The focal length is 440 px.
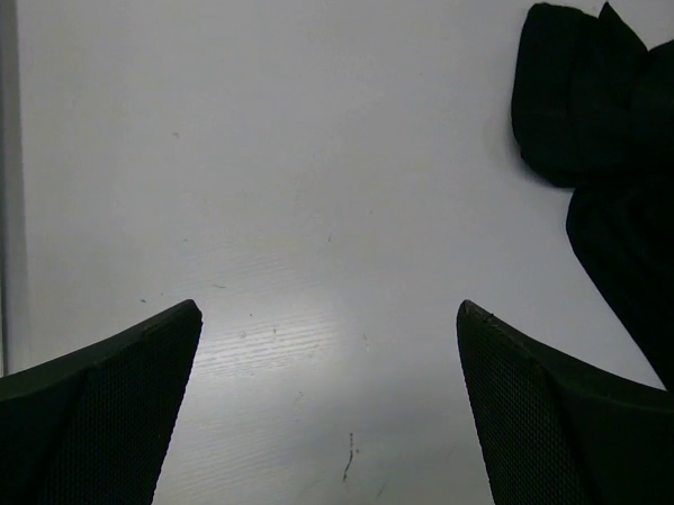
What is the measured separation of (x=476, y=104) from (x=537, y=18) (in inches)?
5.33

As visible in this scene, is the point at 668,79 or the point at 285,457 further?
the point at 668,79

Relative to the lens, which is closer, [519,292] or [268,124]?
[519,292]

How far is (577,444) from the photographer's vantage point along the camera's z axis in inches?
2.76

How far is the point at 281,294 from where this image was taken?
425 millimetres

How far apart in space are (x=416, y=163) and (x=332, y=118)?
103 mm

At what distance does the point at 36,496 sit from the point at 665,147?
51.3 cm

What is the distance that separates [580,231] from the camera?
0.444 meters

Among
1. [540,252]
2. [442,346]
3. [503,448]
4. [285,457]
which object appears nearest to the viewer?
[503,448]

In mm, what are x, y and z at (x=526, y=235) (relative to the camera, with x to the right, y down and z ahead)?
(194, -17, 449)

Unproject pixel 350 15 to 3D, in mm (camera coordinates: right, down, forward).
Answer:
(16, -277, 516)

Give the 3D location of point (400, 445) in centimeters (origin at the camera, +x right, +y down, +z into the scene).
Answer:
(5.6, 17.3, 39.1)

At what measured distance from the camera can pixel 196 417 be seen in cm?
39.1

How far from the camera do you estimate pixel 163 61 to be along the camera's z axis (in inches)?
19.28

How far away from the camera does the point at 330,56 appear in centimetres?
50.0

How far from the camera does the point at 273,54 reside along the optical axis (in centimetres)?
49.7

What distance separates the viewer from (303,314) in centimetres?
42.0

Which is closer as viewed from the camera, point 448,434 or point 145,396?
point 145,396

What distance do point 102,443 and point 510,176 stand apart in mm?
459

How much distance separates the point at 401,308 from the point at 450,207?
0.390 ft

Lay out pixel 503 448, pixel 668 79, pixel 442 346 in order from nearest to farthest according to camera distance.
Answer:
pixel 503 448 → pixel 442 346 → pixel 668 79

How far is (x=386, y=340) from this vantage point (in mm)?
416

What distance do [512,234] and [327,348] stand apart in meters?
0.220
